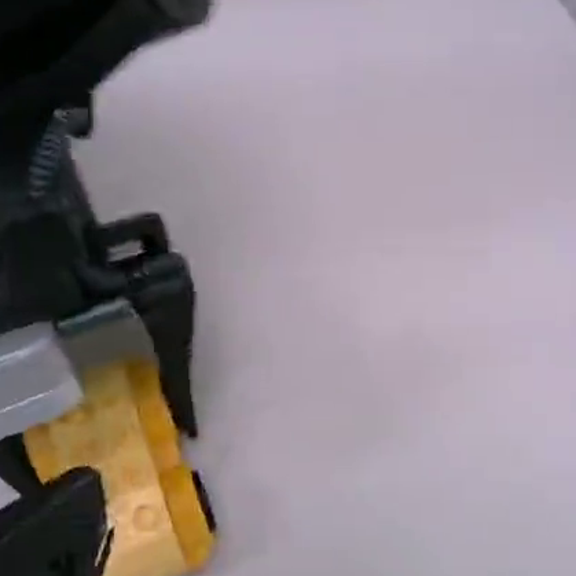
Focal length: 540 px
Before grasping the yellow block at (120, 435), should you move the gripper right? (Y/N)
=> N
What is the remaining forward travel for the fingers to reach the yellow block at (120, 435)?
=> 9.6 centimeters
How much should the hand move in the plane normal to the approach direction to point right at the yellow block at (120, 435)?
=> left 9.5 centimeters, then down 6.8 centimeters
